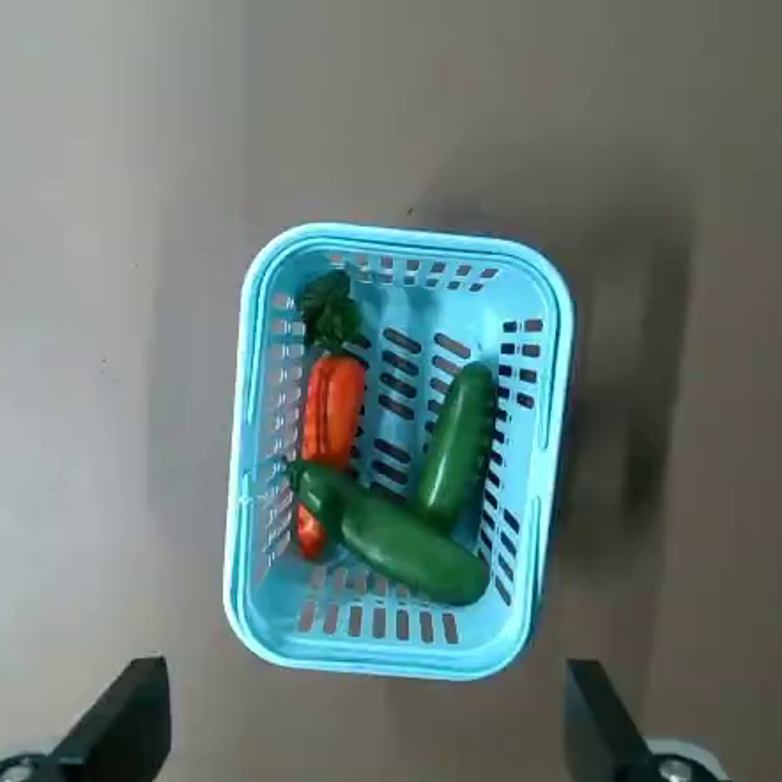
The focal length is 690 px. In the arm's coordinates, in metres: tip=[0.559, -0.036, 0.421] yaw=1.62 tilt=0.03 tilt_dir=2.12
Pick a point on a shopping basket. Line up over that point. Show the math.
Shopping basket: pixel (388, 444)
Going straight down, the gripper lands at: (389, 442)
Error right in the picture ≈ -0.001 m
Error up in the picture ≈ -0.002 m
Picture right, in the arm's axes = (cos(yaw), sin(yaw)) = (cos(1.62), sin(1.62)) = (-0.049, 0.999)
Picture up, in the arm's axes = (-sin(yaw), cos(yaw)) = (-0.999, -0.049)
Move = error right × picture right + error up × picture up = -0.001 × (-0.049, 0.999) + (-0.002) × (-0.999, -0.049) = (0.002, -0.001) m
Target = tip + move = (0.559, -0.036) + (0.002, -0.001) = (0.561, -0.037) m
Length of the move = √(0.002² + (-0.001)²) = 0.002 m
Lined up before the move (within 0.02 m)? 0.002 < 0.02, so yes
